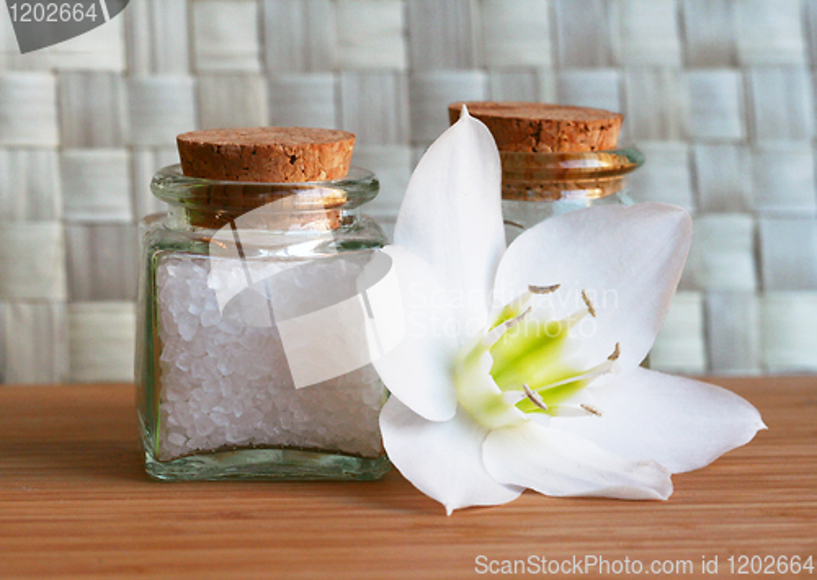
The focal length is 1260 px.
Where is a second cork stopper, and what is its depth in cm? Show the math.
Position in the image: (267, 154)
Opposite edges: (178, 152), (350, 154)
Size in the image = sqrt((350 - 178)**2 + (154 - 152)**2) = 172 px
Physical size ~ 3.4 cm
Depth = focal length * physical size / size in the image = 1260 * 3.4 / 172 = 24.9 cm
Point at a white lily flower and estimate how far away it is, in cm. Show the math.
Position in the image: (538, 343)
Opposite edges: (410, 183), (665, 497)
Size in the image = sqrt((665 - 410)**2 + (497 - 183)**2) = 405 px
Physical size ~ 8.4 cm
Depth = focal length * physical size / size in the image = 1260 * 8.4 / 405 = 26.1 cm
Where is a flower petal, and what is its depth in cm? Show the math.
Position in the image: (458, 218)
Opposite edges: (463, 115), (463, 335)
Size in the image = 335 - 115 = 220 px
Physical size ~ 4.6 cm
Depth = focal length * physical size / size in the image = 1260 * 4.6 / 220 = 26.3 cm
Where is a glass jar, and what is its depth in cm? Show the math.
Position in the image: (257, 329)
Opposite edges: (257, 185), (260, 476)
Size in the image = sqrt((260 - 257)**2 + (476 - 185)**2) = 291 px
Physical size ~ 5.8 cm
Depth = focal length * physical size / size in the image = 1260 * 5.8 / 291 = 25.1 cm
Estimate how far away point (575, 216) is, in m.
0.267
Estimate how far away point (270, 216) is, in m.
0.249
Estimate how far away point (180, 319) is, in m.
0.248
